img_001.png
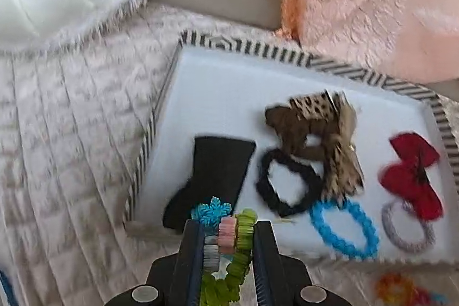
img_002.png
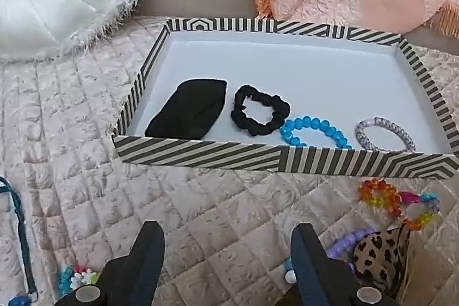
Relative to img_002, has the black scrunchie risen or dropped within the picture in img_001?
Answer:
Dropped.
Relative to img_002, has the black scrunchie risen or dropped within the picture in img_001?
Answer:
Dropped.
